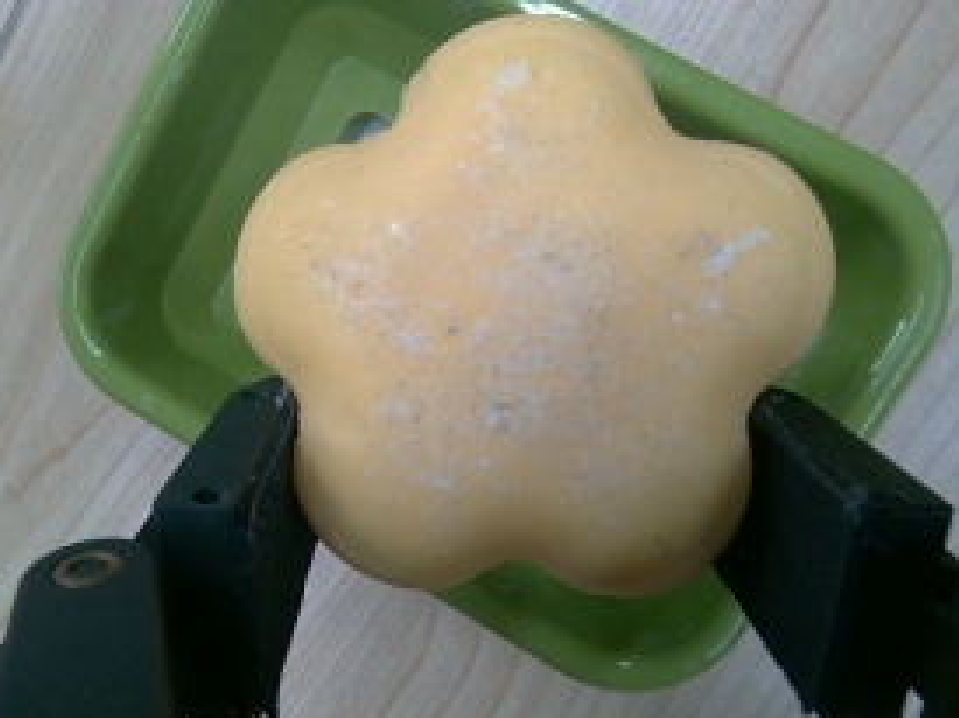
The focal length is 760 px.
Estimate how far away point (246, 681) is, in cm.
6.9
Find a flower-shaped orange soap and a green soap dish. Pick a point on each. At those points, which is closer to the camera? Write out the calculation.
Flower-shaped orange soap: pixel (533, 281), depth: about 6.6 cm
Green soap dish: pixel (278, 71), depth: about 13.7 cm
Comparison: 6.6 < 13.7
Answer: flower-shaped orange soap
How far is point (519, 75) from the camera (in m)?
0.066
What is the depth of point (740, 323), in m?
0.066
